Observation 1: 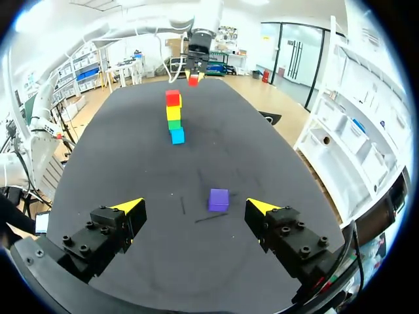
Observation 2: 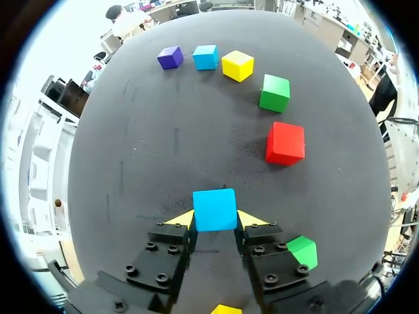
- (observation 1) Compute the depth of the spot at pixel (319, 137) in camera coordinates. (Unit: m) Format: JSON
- {"answer_m": 1.066}
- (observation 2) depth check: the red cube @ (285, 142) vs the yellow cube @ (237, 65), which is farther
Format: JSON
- {"answer": "yellow cube"}
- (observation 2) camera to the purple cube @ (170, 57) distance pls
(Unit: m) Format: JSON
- {"answer_m": 0.165}
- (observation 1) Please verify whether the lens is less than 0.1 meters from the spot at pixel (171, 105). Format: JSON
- {"answer": false}
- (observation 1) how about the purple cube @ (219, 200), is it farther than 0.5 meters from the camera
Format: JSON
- {"answer": false}
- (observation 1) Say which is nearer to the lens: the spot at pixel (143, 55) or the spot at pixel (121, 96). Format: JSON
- {"answer": "spot at pixel (121, 96)"}
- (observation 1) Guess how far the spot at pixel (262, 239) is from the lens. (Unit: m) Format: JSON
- {"answer_m": 0.069}
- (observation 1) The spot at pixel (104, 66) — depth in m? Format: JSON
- {"answer_m": 2.987}
